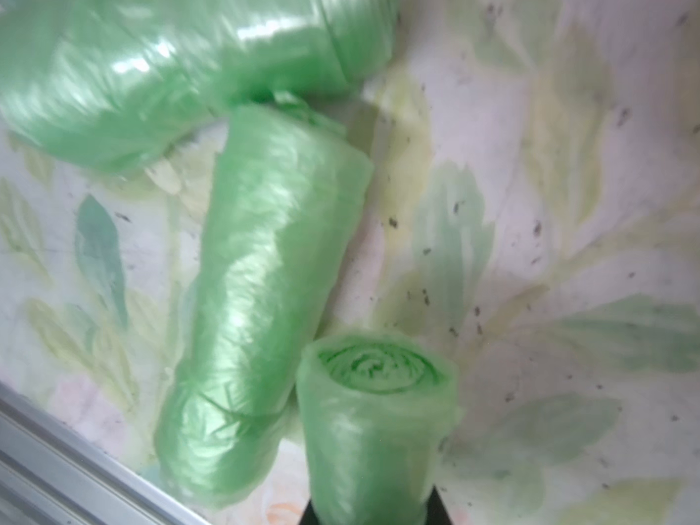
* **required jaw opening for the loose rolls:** 3 centimeters
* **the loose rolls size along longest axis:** 11 centimeters
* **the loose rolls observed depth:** 8 centimeters
